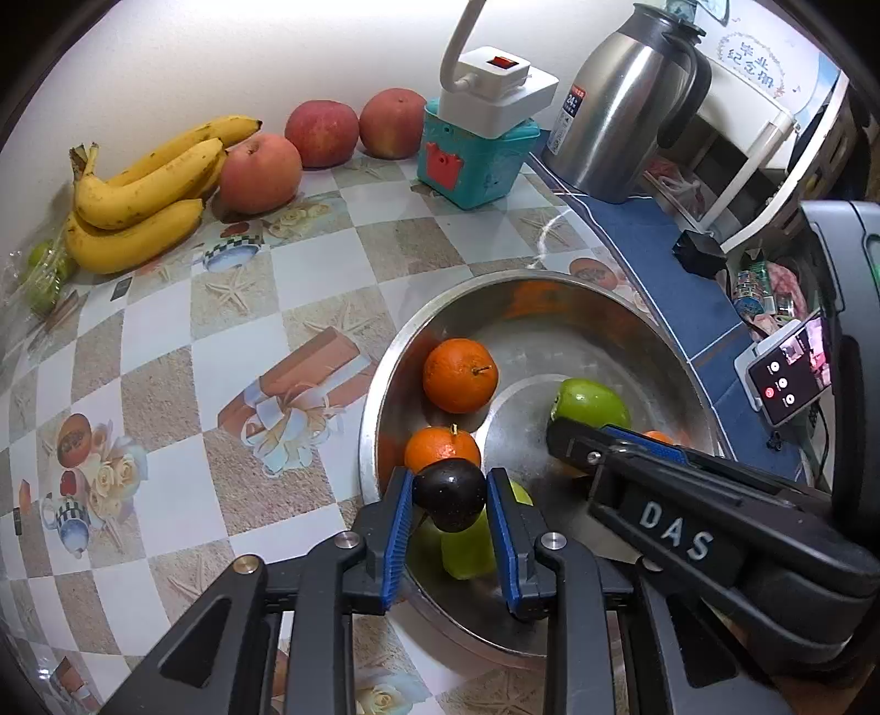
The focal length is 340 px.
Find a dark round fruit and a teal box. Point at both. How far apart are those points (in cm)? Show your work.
Dark round fruit: at (450, 487), depth ≈ 11.5 cm
Teal box: at (472, 170), depth ≈ 22.6 cm
Gap across the image ≈ 20.7 cm
Depth gap = 22.6 − 11.5 = 11.1 cm
Total distance = √(gap across the image² + depth gap²) = √(20.7² + 11.1²) = 23.5 cm
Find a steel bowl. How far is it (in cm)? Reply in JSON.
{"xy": [548, 329], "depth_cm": 22.2}
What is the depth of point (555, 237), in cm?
27.5
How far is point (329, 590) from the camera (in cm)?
6.1
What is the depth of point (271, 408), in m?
0.17
